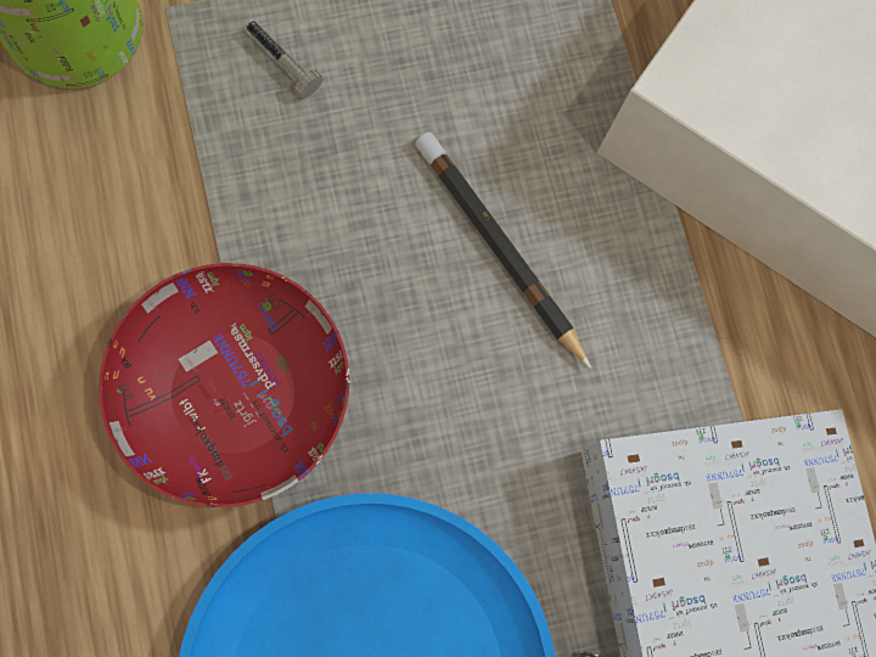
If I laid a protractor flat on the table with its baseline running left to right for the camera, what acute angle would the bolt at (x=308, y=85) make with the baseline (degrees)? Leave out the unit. 46
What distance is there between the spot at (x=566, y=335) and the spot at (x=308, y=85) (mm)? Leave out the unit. 171
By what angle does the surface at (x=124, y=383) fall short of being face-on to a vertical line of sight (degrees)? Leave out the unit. 47
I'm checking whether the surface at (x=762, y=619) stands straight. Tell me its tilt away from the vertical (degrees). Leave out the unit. 72
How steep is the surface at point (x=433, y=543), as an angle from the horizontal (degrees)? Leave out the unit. 24
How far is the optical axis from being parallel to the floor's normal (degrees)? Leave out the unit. 13
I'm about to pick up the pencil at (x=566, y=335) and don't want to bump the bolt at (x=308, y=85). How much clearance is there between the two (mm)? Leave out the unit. 55
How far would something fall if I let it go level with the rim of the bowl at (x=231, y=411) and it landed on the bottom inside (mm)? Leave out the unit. 27
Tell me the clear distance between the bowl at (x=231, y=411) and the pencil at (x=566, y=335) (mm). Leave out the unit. 87
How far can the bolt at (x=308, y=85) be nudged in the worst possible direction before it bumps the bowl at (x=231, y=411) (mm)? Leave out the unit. 95
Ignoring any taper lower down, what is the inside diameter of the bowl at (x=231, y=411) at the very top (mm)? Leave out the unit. 104
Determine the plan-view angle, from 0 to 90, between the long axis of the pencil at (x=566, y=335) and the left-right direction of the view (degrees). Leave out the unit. 55
